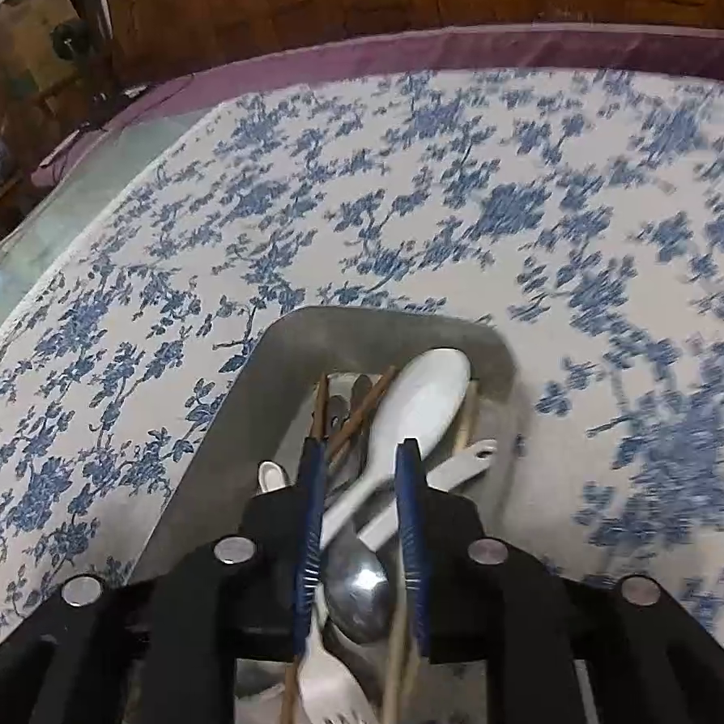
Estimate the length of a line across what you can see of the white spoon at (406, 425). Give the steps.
Real size ≈ 9.0 cm
Endpoints: (347, 521), (454, 350)
Size in pixels = √((454 − 347)² + (521 − 350)²) = 202 px
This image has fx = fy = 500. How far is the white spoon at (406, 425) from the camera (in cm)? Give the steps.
Depth = focal length × real size ÷ size in pixels = 500 × 9.0 ÷ 202 = 22.3 cm
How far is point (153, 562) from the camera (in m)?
0.181
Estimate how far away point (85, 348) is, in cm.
37.8
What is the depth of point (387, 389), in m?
0.242
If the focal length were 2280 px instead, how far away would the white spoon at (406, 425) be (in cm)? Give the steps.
Depth = focal length × real size ÷ size in pixels = 2280 × 9.0 ÷ 202 = 101.6 cm
